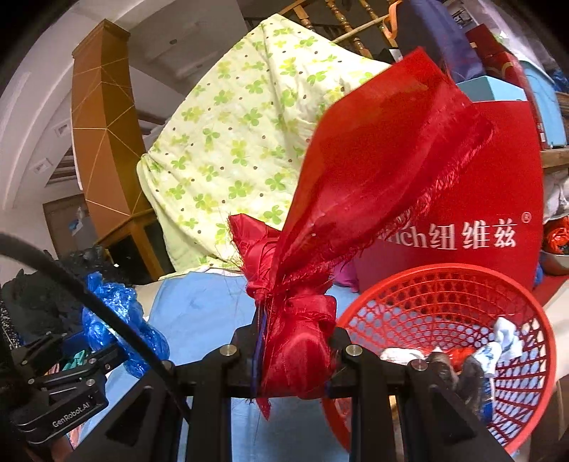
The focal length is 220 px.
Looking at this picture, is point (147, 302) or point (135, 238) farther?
point (135, 238)

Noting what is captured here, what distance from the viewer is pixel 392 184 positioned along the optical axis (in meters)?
0.064

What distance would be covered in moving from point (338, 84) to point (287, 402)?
825 millimetres

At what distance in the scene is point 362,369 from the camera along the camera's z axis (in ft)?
0.220

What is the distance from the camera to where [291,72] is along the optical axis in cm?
71.1

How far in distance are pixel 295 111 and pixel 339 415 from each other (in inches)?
35.24

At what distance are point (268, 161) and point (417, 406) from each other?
42.86 inches

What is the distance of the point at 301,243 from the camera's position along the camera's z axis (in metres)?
0.080

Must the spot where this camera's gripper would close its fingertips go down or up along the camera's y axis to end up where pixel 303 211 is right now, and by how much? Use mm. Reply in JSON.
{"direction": "up", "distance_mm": 50}

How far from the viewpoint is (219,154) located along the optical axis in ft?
3.336

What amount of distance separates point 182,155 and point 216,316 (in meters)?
0.922

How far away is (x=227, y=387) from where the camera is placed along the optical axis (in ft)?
0.212

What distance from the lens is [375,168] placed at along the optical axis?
0.064 metres

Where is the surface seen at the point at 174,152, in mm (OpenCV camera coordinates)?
(-644, -554, 1032)

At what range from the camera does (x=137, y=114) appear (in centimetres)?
238.3

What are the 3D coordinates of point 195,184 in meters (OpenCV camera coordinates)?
(-0.487, -0.349, 1.044)

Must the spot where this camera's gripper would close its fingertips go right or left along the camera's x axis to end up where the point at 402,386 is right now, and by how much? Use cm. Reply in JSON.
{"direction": "right", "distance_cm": 4.2}

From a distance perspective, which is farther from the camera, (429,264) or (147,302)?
(147,302)

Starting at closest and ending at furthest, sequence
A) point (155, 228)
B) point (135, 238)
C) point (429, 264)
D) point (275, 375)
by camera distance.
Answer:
point (275, 375) → point (429, 264) → point (135, 238) → point (155, 228)

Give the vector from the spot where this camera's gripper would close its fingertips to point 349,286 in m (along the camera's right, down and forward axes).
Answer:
(0.143, 0.049, 0.366)

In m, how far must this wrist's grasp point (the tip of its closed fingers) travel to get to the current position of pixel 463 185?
0.219

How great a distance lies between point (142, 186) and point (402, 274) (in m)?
1.357

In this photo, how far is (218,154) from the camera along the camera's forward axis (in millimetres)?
1018

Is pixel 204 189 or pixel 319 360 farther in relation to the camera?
pixel 204 189

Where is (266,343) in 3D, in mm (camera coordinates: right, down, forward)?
(-9, 37, 82)

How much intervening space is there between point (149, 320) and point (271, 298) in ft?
2.764

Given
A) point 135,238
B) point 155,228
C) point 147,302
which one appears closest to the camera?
point 147,302
